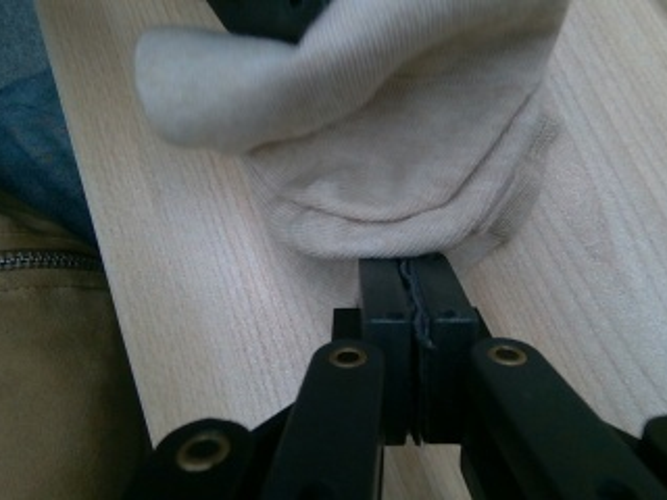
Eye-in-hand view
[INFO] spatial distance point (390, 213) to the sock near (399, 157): 1 cm.
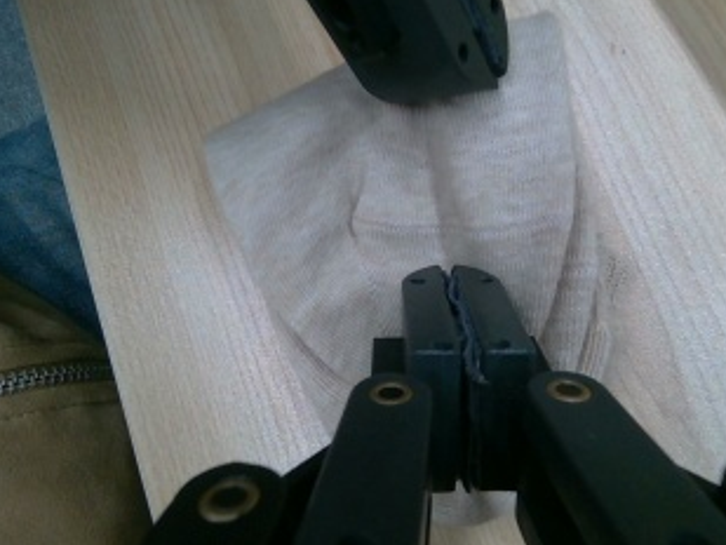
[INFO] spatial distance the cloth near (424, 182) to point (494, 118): 3 cm.
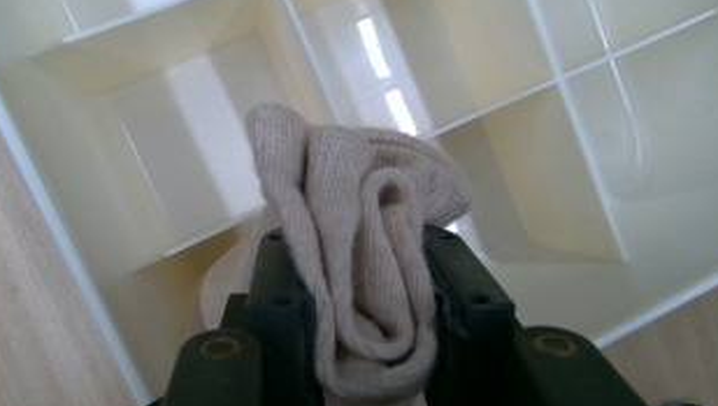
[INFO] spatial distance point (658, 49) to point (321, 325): 17 cm.
